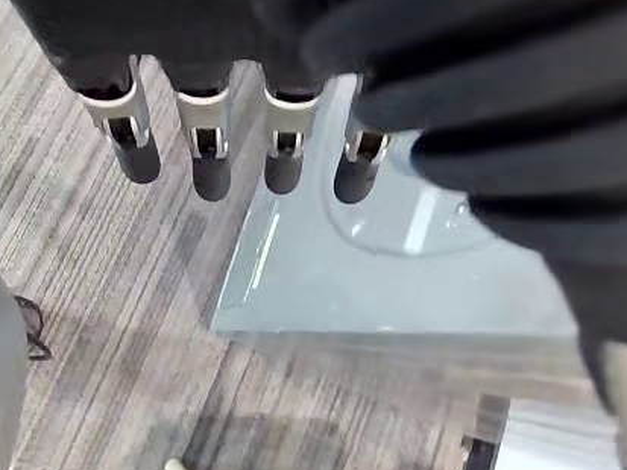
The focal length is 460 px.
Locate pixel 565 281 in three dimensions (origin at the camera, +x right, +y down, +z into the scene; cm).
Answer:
(4.4, 0.8, 8.2)

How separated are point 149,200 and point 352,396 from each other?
43.4 cm

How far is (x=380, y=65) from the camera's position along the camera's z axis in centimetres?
6.8

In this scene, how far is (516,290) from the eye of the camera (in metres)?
0.219

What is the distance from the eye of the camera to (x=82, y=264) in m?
0.569

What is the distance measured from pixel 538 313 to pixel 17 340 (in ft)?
0.714

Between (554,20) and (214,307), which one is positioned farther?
(214,307)

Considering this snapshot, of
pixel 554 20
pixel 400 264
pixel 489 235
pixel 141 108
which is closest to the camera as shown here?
pixel 554 20

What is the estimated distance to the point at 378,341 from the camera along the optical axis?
0.308 m

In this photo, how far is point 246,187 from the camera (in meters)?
0.695

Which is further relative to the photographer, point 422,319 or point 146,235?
point 146,235

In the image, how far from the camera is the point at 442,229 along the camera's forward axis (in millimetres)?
288

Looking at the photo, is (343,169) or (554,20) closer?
(554,20)

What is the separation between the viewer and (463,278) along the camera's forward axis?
253mm

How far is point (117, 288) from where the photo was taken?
583 millimetres

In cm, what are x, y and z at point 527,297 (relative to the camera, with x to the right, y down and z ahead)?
(9.7, 2.9, 21.2)

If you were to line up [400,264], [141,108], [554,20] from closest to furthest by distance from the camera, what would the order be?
[554,20] < [141,108] < [400,264]

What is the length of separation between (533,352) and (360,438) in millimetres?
576

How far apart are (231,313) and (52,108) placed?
1.143ft

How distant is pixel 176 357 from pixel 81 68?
0.564 m

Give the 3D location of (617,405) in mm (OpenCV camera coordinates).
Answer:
(65, 37, 100)

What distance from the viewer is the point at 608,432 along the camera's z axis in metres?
0.367

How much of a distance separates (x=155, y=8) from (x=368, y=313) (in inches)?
10.33
